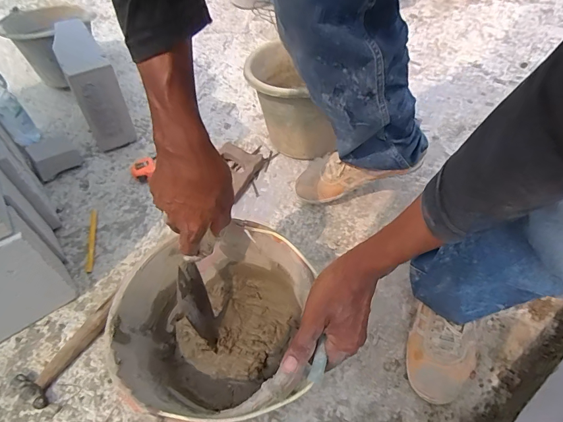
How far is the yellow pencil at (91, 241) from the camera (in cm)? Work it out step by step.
Edge pixels: (95, 210), (88, 273)
Real span across the view: about 14.1 cm
Apparent span = sqrt((95 - 88)^2 + (273 - 210)^2) = 63 px
Focal length: about 370 px
Depth = focal length * real span / apparent span = 370 * 14.1 / 63 = 82.8 cm
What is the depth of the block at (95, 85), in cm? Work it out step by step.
Edge pixels: (65, 21), (123, 147)
Real span across the view: about 36.2 cm
Apparent span = sqrt((123 - 65)^2 + (147 - 21)^2) = 139 px
Depth = focal length * real span / apparent span = 370 * 36.2 / 139 = 96.4 cm
